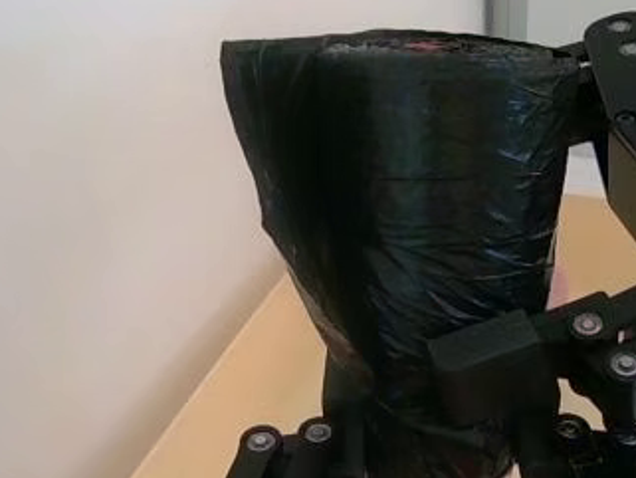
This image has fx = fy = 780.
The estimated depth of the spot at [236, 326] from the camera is 0.444 m.
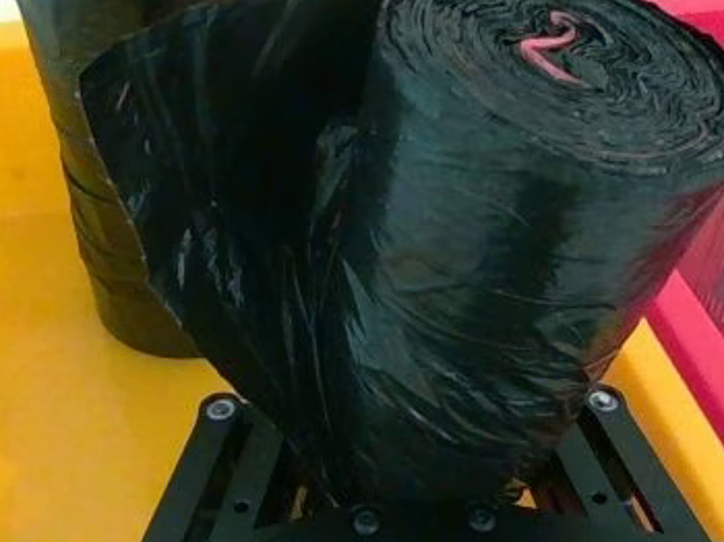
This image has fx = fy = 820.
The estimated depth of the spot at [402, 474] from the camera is 0.114 m.
